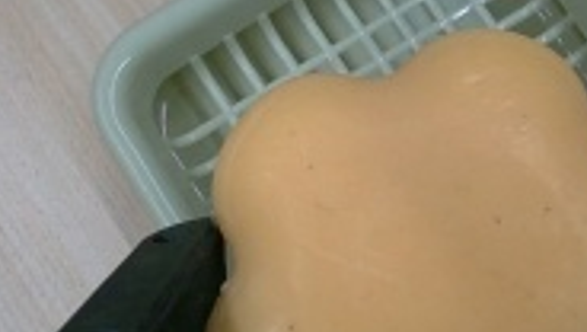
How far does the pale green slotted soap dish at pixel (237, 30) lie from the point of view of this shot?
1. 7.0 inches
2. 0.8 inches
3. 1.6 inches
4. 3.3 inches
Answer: 1
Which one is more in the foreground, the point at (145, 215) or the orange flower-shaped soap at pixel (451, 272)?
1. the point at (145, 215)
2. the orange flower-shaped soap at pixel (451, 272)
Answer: 2
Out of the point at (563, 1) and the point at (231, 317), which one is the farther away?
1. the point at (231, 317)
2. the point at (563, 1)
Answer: 2
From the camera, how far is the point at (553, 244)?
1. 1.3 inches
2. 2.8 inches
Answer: 2
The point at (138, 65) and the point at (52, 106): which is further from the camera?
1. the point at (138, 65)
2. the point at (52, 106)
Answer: 2
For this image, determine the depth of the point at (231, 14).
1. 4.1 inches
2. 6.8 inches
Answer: 2
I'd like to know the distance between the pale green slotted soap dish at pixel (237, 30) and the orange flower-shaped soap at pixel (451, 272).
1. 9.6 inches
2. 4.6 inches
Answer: 2
